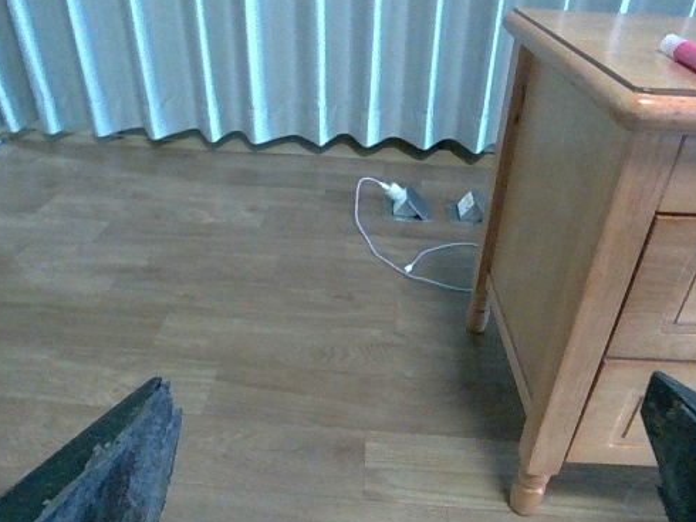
1. Depth of point [463, 64] minus depth of point [279, 359]?
Looks like 64.8 cm.
2. Depth of point [428, 253] minus depth of point [691, 131]?
Looks like 82.8 cm.
3. Depth of point [384, 131] minus depth of point [610, 178]?
Looks like 125.5 cm.
4. Estimate the camera's range to point [280, 263].
Maybe 117.5 cm.
